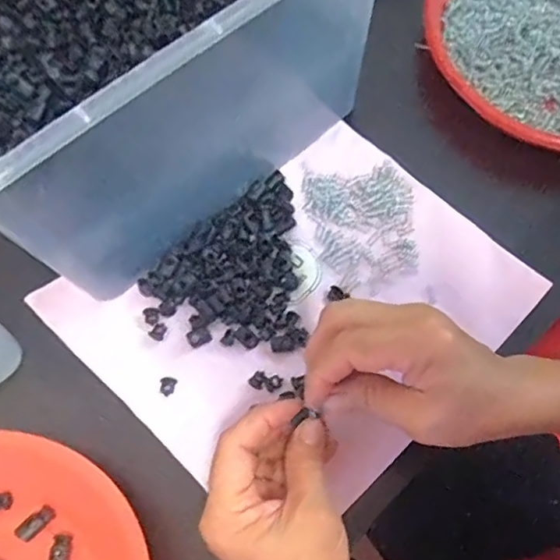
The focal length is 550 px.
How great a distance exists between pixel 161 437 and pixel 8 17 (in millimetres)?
291

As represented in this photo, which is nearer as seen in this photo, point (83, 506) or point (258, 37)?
point (83, 506)

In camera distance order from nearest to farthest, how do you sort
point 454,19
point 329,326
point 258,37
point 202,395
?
point 329,326, point 202,395, point 258,37, point 454,19

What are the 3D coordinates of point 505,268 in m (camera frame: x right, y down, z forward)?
(0.161, -0.008, 0.375)

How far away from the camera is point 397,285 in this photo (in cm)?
38.4

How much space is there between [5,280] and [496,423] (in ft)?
1.09

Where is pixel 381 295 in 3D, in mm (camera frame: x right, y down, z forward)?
(73, 12, 385)

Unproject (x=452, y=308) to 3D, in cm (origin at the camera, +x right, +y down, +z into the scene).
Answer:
(12.2, 2.0, 37.4)

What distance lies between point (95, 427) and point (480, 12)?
0.44m

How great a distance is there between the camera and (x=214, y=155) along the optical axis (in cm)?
41.6

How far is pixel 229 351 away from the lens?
1.217 feet

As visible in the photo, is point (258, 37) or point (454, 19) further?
point (454, 19)

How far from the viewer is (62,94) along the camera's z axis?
0.43 metres

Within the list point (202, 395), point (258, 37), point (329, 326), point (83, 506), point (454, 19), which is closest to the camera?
point (329, 326)

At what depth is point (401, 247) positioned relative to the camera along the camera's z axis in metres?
0.40

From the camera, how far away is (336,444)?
1.035 ft

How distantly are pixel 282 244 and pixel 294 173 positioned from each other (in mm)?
64

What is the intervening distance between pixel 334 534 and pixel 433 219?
240mm

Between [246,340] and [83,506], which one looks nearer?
[83,506]

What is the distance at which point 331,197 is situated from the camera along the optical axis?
42.1 centimetres

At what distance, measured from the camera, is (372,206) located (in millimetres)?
415

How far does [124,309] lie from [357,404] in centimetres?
18.4

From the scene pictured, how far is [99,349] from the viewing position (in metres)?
0.38
